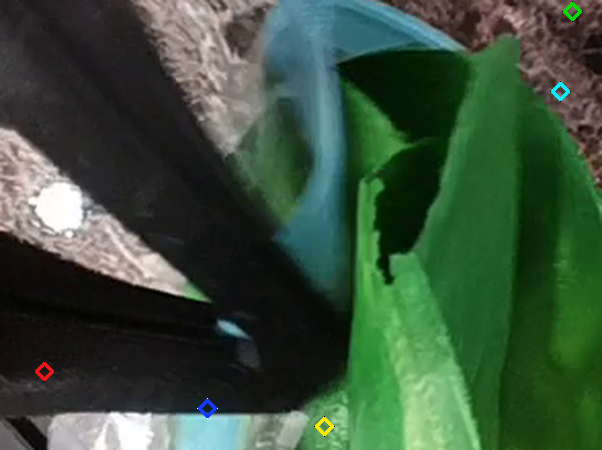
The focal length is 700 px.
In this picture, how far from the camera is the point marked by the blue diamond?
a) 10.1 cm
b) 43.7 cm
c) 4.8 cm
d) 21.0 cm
a
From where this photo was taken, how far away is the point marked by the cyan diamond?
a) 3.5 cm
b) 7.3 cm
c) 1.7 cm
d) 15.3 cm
d
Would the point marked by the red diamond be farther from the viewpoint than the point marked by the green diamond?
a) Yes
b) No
b
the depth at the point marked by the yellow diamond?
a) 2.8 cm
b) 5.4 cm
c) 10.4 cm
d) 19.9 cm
c
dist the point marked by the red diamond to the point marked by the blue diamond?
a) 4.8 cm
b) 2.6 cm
b
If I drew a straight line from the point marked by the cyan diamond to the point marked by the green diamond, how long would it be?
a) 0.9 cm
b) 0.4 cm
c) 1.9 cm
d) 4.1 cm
c
